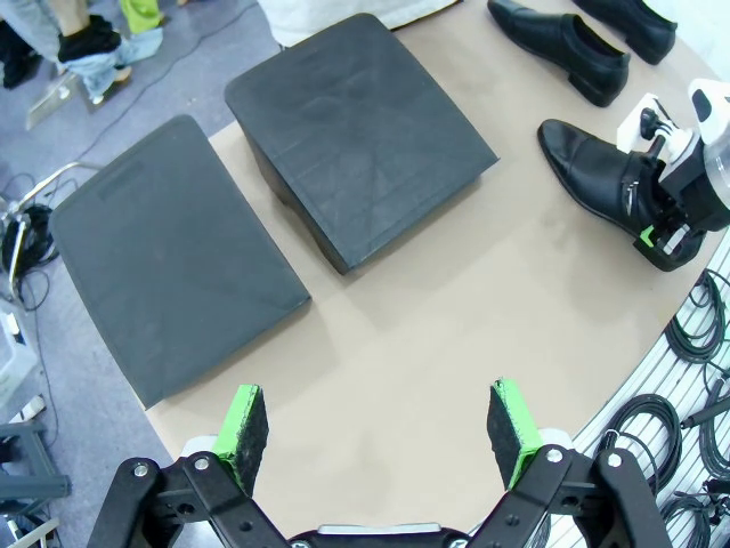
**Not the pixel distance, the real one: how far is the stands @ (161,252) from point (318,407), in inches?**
9.2in

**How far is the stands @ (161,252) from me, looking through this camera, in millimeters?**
388mm

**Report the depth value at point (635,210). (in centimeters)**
41.0cm

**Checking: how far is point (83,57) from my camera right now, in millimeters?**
1441mm

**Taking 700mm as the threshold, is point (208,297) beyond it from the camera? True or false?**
false

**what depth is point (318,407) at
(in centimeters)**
43.4cm

